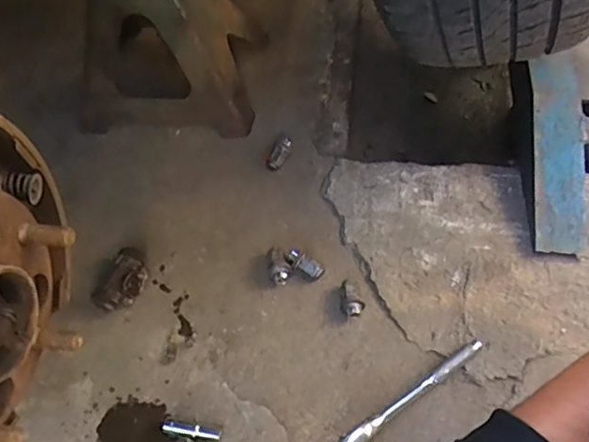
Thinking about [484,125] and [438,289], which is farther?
[484,125]

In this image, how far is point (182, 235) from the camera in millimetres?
725

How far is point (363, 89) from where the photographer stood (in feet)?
2.926

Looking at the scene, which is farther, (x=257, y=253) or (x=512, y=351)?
(x=257, y=253)

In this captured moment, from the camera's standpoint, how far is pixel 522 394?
22.45 inches

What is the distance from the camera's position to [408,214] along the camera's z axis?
27.75 inches

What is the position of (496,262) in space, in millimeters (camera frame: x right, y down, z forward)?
(249, 51, 648)

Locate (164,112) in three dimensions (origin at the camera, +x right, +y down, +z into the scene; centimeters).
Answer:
(-19.2, -16.0, 81.5)

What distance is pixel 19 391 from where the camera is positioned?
1.065ft

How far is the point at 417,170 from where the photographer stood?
0.745m

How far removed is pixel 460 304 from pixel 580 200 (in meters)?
0.202

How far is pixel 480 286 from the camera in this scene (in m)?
0.638

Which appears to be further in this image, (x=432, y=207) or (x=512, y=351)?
(x=432, y=207)

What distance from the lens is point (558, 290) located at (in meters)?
0.618

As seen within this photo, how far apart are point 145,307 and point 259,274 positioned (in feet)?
0.479

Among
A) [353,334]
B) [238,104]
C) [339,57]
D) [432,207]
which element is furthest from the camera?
[339,57]

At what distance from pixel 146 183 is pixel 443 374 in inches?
18.61

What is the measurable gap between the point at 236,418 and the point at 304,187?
0.321 meters

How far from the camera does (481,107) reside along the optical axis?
0.891 m

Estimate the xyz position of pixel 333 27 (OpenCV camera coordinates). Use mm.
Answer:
(68, -337, 941)

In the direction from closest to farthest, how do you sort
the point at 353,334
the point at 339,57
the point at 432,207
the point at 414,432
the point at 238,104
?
the point at 414,432 → the point at 353,334 → the point at 432,207 → the point at 238,104 → the point at 339,57

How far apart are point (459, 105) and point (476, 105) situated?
2.8cm

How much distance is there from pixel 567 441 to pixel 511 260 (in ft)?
1.196
